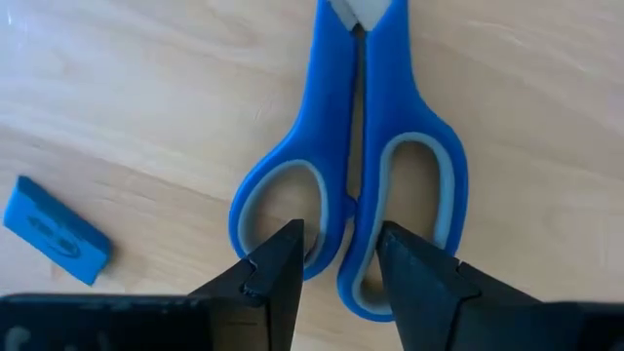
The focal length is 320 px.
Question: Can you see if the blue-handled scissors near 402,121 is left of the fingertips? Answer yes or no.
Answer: No.

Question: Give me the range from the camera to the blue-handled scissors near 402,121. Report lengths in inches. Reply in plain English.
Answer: I'd say 3.5 in.

